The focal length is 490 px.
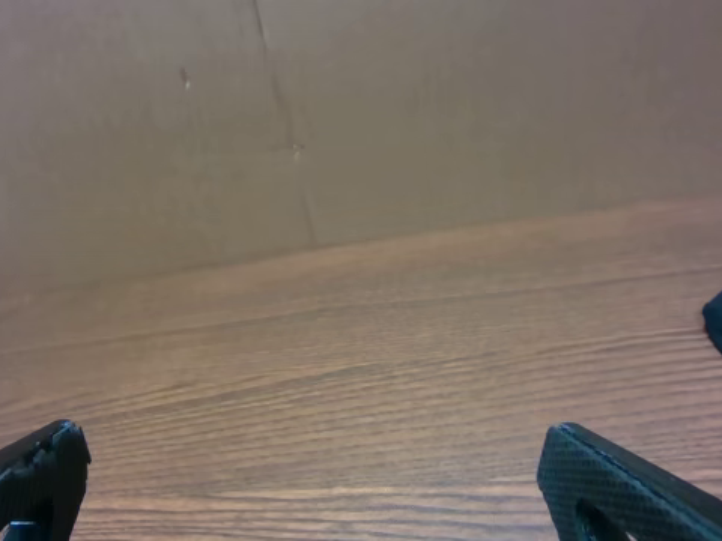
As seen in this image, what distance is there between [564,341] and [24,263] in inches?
27.88

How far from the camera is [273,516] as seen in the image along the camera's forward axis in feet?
0.97

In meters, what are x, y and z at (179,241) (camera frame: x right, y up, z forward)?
(-0.248, 0.040, 0.646)

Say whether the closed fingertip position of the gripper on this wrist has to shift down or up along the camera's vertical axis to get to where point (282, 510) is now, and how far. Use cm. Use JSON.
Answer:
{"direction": "down", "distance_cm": 11.4}

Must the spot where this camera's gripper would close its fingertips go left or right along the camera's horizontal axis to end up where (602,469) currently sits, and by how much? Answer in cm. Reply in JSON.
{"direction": "right", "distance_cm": 4.7}

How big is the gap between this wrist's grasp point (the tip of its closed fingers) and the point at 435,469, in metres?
0.24

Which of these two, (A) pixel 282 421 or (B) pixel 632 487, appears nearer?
(B) pixel 632 487

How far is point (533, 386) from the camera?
361 mm

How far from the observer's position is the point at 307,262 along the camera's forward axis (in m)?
0.62

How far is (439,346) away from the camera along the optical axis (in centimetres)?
42.1

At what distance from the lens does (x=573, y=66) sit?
1.774 ft

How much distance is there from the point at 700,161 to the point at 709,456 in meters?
0.42

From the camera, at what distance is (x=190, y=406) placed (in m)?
0.40

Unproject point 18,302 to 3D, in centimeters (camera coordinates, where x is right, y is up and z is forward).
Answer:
(-50.6, -4.8, 67.1)

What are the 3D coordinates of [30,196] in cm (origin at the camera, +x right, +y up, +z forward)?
(-44.8, 10.1, 61.7)

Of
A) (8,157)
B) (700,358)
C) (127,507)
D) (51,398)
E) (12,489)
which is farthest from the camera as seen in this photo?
(8,157)

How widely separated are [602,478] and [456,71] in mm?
530

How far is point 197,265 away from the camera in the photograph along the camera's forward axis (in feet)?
2.18

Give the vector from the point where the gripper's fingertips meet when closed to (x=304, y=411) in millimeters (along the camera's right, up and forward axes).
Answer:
(-35, -74, 280)

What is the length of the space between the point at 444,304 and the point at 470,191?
0.19m

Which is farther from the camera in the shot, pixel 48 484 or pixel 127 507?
pixel 127 507

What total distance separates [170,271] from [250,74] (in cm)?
29.4

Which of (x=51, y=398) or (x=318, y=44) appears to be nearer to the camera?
(x=51, y=398)

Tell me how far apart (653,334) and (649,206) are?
0.842 ft

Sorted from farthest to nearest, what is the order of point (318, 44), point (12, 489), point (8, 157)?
point (8, 157) > point (318, 44) > point (12, 489)

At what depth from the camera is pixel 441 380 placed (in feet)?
1.25

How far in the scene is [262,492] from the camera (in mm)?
312
